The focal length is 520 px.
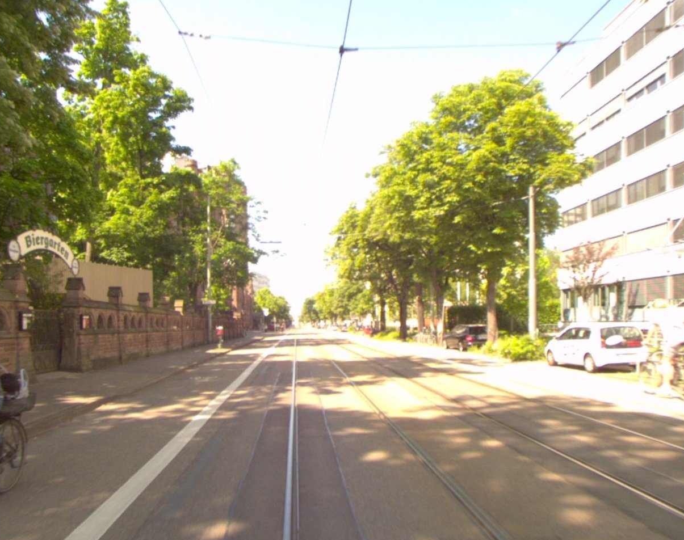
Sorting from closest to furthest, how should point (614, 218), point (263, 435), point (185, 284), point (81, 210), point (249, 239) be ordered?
point (263, 435) < point (81, 210) < point (614, 218) < point (185, 284) < point (249, 239)

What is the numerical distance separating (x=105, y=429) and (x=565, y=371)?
578 inches

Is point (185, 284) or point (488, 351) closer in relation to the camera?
point (488, 351)

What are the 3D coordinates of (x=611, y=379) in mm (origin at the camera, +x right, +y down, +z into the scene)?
(7239, 3034, 14569)

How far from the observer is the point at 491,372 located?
16.6m

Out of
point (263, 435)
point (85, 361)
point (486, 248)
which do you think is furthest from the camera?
point (486, 248)

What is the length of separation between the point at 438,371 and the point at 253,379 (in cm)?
599

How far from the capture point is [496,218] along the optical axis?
23.1 meters

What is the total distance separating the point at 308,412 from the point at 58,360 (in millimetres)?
9618

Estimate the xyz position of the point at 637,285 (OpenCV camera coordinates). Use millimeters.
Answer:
(18413, 1188, 34707)

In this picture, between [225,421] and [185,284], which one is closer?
[225,421]

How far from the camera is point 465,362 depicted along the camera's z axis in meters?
20.3

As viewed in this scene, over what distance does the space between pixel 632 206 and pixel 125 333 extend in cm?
3190

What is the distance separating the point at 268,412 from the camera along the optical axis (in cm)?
924

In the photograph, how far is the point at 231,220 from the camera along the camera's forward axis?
46867mm

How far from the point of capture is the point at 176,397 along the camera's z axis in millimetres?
11519

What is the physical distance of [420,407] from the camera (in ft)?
32.2

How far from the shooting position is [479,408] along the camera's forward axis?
389 inches

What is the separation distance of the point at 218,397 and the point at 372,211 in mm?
27762

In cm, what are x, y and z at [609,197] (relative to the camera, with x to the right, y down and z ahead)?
(1798, -467, 3806)

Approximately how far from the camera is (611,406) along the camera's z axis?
1035 cm

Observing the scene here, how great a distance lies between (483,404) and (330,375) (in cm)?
614

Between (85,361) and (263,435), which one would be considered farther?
(85,361)
